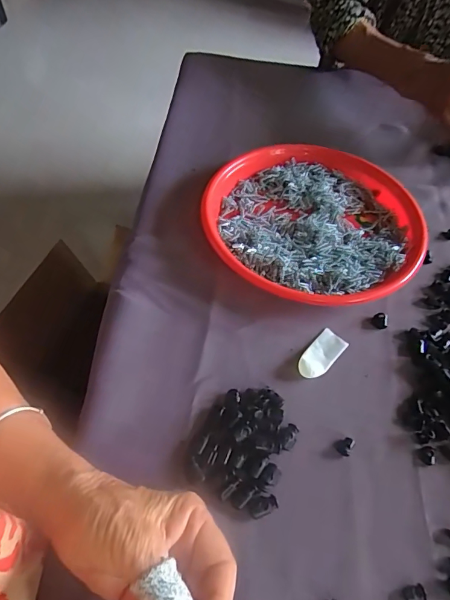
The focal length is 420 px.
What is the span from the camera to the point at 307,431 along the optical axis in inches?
13.29

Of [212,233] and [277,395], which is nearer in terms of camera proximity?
[277,395]

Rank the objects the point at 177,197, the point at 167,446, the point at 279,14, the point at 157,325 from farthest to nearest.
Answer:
the point at 279,14, the point at 177,197, the point at 157,325, the point at 167,446

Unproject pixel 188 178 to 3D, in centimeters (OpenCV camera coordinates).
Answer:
(-4.5, -15.0, 51.7)

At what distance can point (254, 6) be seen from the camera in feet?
6.65

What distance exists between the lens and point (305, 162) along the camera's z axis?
1.703ft

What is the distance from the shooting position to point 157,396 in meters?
0.35

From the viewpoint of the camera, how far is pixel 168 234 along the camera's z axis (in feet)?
1.49

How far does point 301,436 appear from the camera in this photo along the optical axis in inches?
13.16

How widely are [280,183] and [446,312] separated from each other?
233 millimetres

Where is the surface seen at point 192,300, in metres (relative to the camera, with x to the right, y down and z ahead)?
(-0.032, 0.000, 0.409)

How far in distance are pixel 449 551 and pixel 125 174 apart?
2015 millimetres

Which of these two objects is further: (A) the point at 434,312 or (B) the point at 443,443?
(A) the point at 434,312

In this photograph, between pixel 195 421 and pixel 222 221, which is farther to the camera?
pixel 222 221

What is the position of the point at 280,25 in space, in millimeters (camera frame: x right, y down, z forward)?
(282, -1383, 2090)

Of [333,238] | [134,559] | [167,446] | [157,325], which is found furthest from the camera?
[333,238]

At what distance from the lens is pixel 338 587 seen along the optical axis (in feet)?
0.91

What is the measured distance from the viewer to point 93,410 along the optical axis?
341 millimetres

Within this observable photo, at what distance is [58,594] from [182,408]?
14.4 cm

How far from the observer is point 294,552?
290 millimetres

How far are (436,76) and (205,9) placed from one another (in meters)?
2.30

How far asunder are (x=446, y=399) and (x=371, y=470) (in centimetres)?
9.0

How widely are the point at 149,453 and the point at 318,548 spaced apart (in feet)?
0.46
